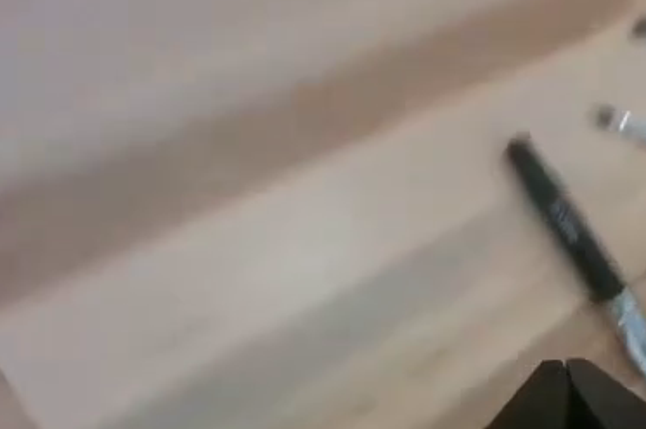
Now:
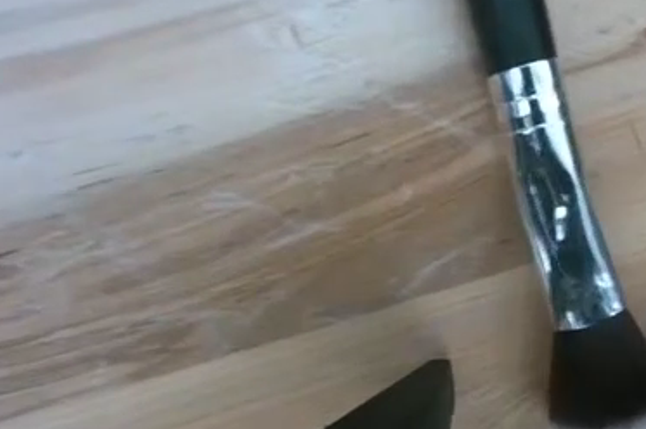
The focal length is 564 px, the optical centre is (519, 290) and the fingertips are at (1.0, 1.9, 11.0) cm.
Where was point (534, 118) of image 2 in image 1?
[623, 314]
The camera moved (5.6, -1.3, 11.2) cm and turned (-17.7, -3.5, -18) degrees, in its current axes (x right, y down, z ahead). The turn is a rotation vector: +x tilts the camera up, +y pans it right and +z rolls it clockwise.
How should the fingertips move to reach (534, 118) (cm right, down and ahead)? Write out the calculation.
In image 1: (623, 314)
Lens distortion: small
Corrected for the turn = (623, 314) rotated by (17.7, 3.5, 18) degrees = (677, 177)
Shift in x = 677 - 534 = 143 px
Pixels from centre = 677 - 519 = 158 px
Depth = (focal length * move right - pixels from centre * move ahead) / shift = (564 * 5.6 - 158 * 11.2) / 143 = (3158.4 - 1769.6) / 143 = 1388.8 / 143 = 9.7 cm
Right of the camera = (x - centre x) * depth / focal length = (534 - 519) * 9.7 / 564 = 0.3 cm
Down from the camera = (y - centre y) * depth / focal length = (118 - 290) * 9.7 / 564 = -3.0 cm
Offset = (right, down, depth) - fingertips = (0.3, -3.0, 9.7) - (1.0, 1.9, 11.0) = (-0.7, -4.9, -1.3) cm
Between the fingers? no
